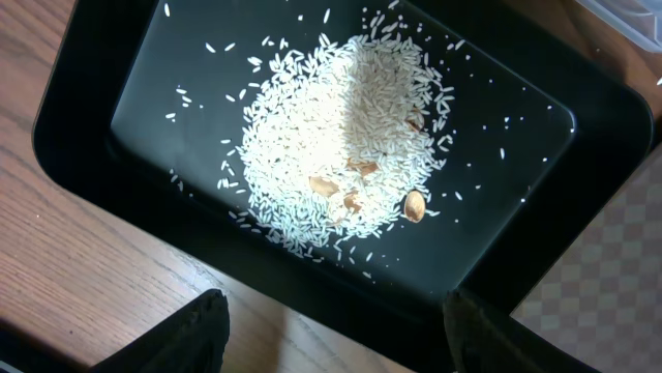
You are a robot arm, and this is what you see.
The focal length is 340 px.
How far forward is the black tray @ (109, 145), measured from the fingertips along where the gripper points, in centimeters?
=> ~12.8 cm.
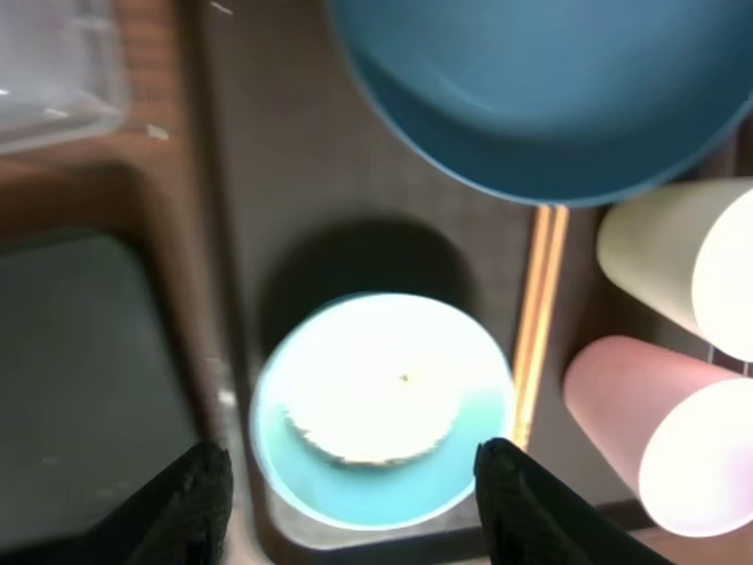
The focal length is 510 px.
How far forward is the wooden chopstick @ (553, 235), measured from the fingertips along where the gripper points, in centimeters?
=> ~18.0 cm.
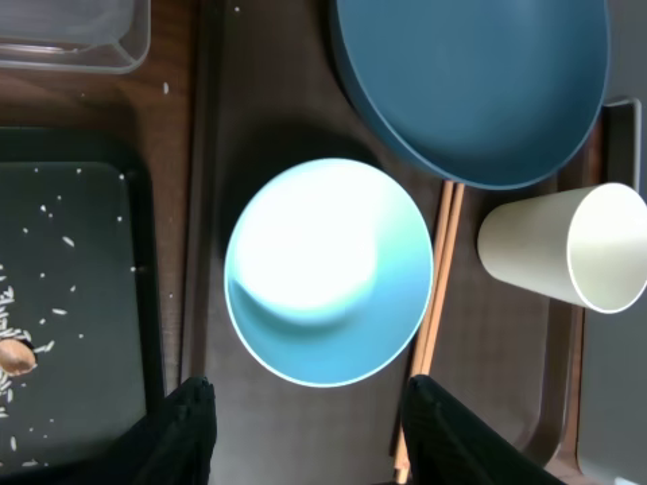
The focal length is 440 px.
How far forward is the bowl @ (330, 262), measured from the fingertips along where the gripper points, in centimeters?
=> ~17.0 cm.
